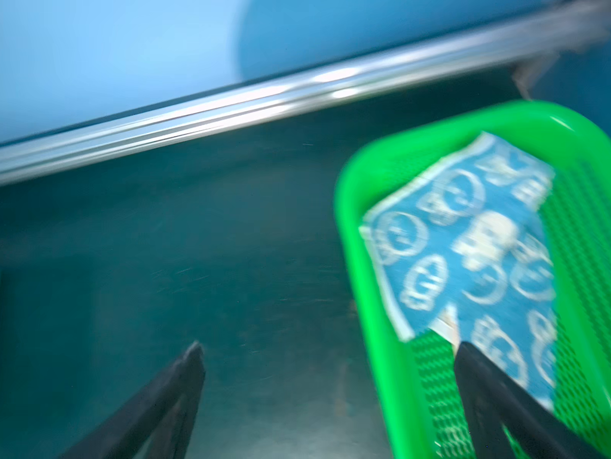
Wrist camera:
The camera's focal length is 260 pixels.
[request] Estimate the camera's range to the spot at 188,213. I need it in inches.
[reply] Roughly 15.2 in
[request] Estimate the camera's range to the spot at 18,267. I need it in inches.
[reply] Roughly 16.3 in
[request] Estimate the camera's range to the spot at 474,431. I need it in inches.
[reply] Roughly 3.3 in
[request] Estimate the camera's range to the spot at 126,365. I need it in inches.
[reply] Roughly 14.0 in
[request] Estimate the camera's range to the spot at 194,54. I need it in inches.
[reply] Roughly 11.9 in
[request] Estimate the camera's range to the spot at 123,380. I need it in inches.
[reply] Roughly 13.9 in
